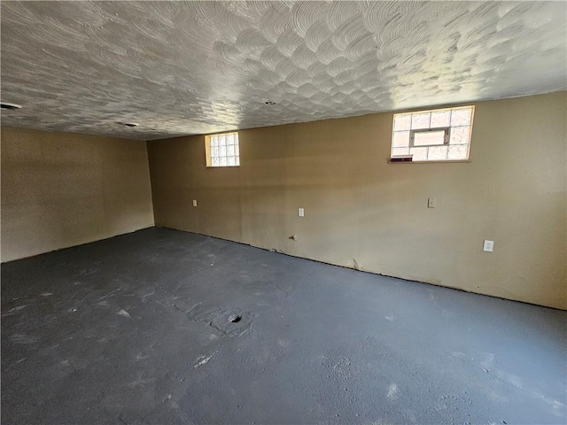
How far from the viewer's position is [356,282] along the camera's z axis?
295cm

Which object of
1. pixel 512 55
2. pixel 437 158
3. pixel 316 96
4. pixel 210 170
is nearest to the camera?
pixel 512 55

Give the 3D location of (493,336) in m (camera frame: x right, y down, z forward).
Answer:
(1.79, 1.05, 1.98)

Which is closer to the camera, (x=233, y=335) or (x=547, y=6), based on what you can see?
(x=547, y=6)

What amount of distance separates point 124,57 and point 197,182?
3.57 meters

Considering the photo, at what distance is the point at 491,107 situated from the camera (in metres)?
2.31

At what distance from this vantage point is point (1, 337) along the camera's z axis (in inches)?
77.3

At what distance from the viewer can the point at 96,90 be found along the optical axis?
6.48 ft

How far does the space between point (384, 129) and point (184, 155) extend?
3.90 metres

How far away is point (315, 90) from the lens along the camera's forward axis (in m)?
2.07

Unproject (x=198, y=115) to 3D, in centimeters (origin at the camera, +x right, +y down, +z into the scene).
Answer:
(-107, -123, 293)

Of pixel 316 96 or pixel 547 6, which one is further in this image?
pixel 316 96

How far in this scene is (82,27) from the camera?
3.56ft

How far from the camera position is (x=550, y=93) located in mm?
2086

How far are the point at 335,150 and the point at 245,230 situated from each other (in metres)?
2.18

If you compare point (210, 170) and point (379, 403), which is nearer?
point (379, 403)

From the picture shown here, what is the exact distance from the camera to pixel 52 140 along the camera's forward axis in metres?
3.97

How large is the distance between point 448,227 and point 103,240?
233 inches

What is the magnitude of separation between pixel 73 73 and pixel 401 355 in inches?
124

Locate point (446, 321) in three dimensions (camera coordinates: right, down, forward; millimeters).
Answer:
(1519, 1022, 2168)

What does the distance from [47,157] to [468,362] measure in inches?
242

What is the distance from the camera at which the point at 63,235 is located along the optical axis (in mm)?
4203

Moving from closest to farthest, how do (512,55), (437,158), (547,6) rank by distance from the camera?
(547,6), (512,55), (437,158)
